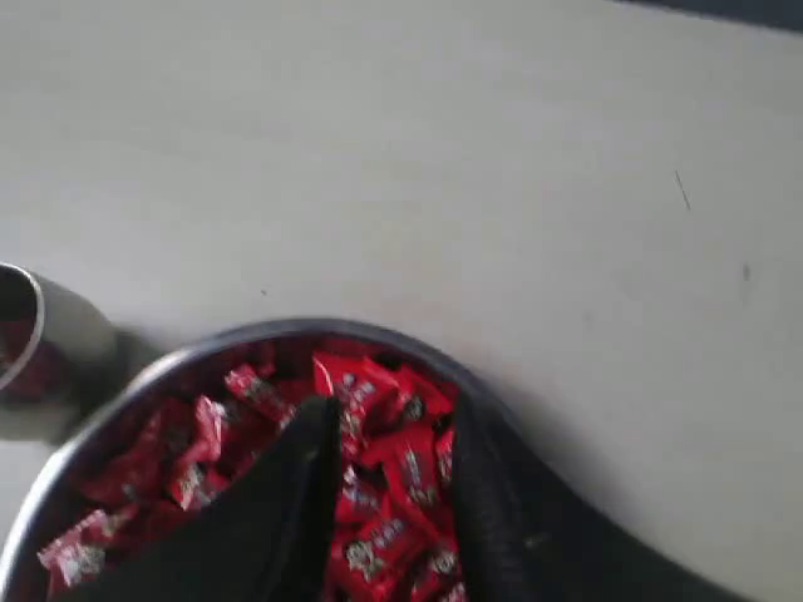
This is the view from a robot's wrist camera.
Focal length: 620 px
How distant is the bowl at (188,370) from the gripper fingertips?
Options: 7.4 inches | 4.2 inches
7.4 inches
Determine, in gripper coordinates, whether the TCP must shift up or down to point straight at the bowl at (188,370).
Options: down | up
down
